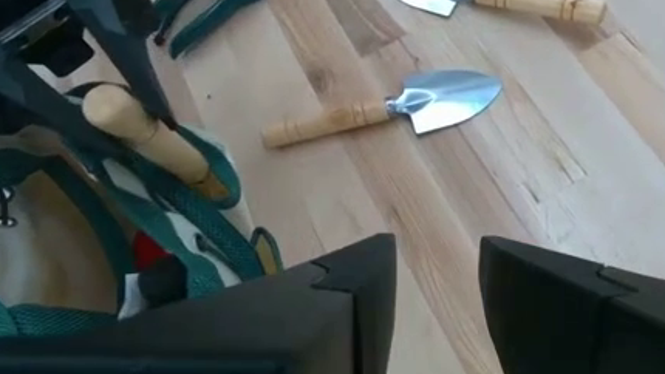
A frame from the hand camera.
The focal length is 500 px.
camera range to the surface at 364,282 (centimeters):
7
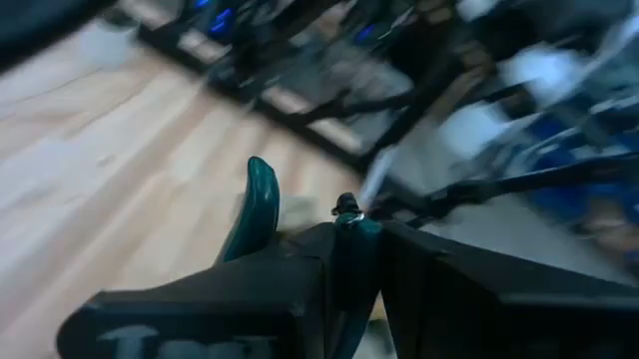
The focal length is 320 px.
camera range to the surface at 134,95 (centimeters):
56
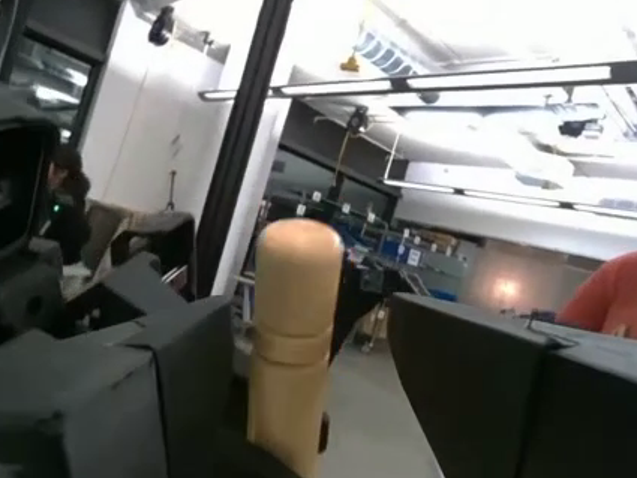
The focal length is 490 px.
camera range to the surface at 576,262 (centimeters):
507
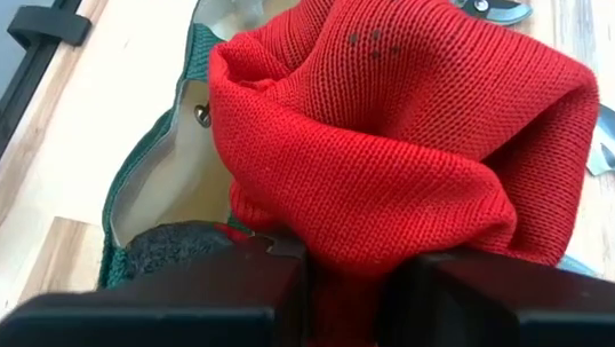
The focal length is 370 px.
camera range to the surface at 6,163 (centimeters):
26
